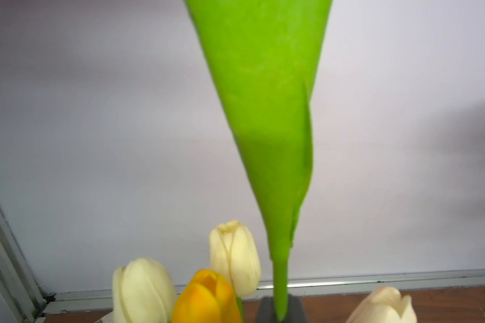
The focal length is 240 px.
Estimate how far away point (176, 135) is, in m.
0.363
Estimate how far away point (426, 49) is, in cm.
34.7
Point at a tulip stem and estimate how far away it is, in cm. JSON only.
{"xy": [284, 282], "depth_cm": 7.5}
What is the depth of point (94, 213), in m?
0.406
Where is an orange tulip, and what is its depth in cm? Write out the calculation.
Position in the image: (206, 317)
Opposite edges: (172, 315), (240, 315)
Size in pixels = 240 - 172 = 68 px
Physical size ≈ 2.8 cm
Depth = focal length × physical size / size in pixels = 240 × 2.8 / 68 = 9.9 cm
